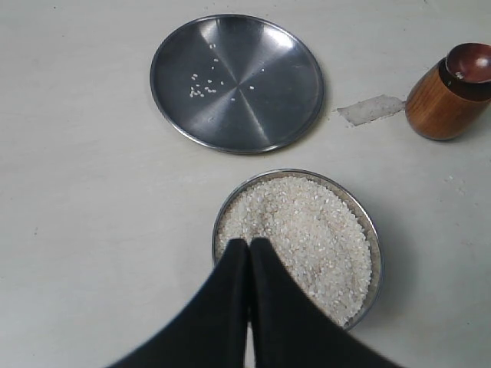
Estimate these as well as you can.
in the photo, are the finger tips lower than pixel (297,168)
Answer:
yes
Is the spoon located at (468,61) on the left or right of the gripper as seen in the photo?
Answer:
right
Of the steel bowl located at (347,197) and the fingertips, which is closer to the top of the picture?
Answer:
the steel bowl located at (347,197)
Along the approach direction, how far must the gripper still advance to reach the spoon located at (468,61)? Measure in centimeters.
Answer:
30.9cm
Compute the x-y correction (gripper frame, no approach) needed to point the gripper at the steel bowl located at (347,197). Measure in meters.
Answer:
right 0.088m, down 0.069m
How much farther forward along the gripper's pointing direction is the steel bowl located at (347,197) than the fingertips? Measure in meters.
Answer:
0.199m
